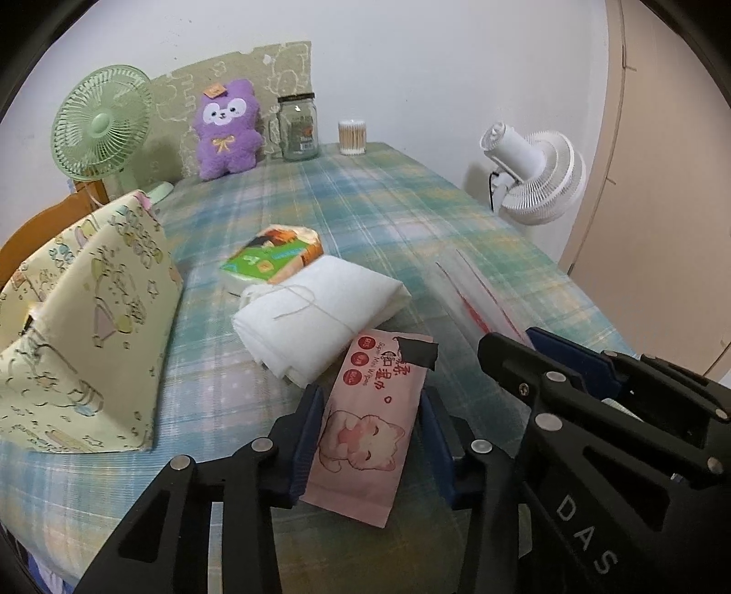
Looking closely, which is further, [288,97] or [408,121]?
[408,121]

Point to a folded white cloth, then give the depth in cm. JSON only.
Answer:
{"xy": [315, 315], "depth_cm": 14.5}

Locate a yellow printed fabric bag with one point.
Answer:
(87, 347)

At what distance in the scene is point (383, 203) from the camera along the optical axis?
307 mm

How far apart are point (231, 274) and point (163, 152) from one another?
22.30 inches

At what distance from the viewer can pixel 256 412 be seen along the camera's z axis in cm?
13.5

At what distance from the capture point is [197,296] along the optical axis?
0.200 m

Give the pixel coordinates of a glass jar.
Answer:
(299, 128)

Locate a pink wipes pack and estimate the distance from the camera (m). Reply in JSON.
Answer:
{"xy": [375, 402], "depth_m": 0.116}

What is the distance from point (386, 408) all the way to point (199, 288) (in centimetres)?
18.9

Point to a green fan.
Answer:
[101, 119]

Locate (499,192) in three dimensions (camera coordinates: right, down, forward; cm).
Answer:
(32.7, -32.1, 60.0)

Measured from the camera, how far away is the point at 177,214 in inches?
13.02

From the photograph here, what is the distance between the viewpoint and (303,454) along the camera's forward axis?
0.079 meters

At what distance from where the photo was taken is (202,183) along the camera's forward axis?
42.9cm

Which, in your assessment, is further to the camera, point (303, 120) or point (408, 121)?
point (408, 121)

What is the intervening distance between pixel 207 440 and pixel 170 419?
0.032 metres

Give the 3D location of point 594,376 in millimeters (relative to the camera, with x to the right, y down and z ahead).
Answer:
(91, 23, 85)

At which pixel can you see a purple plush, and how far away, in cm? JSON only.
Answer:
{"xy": [229, 128], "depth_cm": 39.0}

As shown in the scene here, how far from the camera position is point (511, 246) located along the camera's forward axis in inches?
9.79

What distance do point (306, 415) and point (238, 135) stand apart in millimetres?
544

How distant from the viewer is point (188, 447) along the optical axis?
0.117 metres

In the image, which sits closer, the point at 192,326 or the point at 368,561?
the point at 368,561
